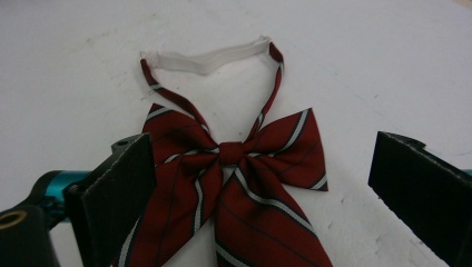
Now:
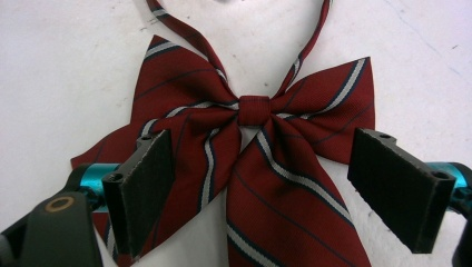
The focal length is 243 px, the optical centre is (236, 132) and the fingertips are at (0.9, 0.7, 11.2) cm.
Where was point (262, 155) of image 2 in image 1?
[239, 186]
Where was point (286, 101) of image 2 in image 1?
[254, 144]
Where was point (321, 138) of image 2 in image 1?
[283, 169]
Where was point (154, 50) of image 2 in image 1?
[153, 114]
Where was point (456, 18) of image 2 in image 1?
[374, 76]
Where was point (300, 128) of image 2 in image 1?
[267, 163]
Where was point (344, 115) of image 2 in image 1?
[299, 151]
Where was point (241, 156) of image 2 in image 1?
[223, 188]
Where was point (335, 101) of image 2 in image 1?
[290, 141]
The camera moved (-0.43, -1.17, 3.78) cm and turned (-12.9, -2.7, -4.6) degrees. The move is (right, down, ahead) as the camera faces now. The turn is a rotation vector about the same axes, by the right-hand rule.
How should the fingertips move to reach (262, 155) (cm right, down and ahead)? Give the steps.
In image 1: (239, 186)
Lens distortion: small
Without the rotation = (239, 186) rotated by (12.9, 2.7, 4.6) degrees = (248, 131)
Shift in y = 131 − 155 = -24 px
Pixels from centre = 131 − 132 = -1 px
Depth = (focal length × move down − pixels from centre × move ahead) / shift = (243 × (-1.17) − (-1) × 3.78) / (-24) = (-284.31 − (-3.78)) / (-24) = -280.53 / (-24) = 11.7 cm
Right of the camera = (x − centre x) × depth / focal length = (262 − 236) × 11.7 / 243 = 1.3 cm
Down from the camera = (y − centre y) × depth / focal length = (155 − 132) × 11.7 / 243 = 1.1 cm
Offset = (right, down, depth) − fingertips = (1.3, 1.1, 11.7) − (0.9, 0.7, 11.2) = (0.4, 0.4, 0.5) cm
Would the fingertips close on that exact spot? yes
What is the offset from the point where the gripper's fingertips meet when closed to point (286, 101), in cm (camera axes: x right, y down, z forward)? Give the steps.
In image 1: (254, 144)
Lens distortion: small
Without the rotation = (254, 144) rotated by (12.9, 2.7, 4.6) degrees = (267, 91)
Shift in x = 267 − 286 = -19 px
Pixels from centre = 267 − 236 = 31 px
Depth = (focal length × move right − pixels from centre × move ahead) / shift = (243 × (-0.43) − 31 × 3.78) / (-19) = (-104.49 − 117.18) / (-19) = -221.67 / (-19) = 11.7 cm
Right of the camera = (x − centre x) × depth / focal length = (286 − 236) × 11.7 / 243 = 2.4 cm
Down from the camera = (y − centre y) × depth / focal length = (101 − 132) × 11.7 / 243 = -1.5 cm
Offset = (right, down, depth) − fingertips = (2.4, -1.5, 11.7) − (0.9, 0.7, 11.2) = (1.5, -2.2, 0.5) cm
Would the fingertips close on that exact spot? no
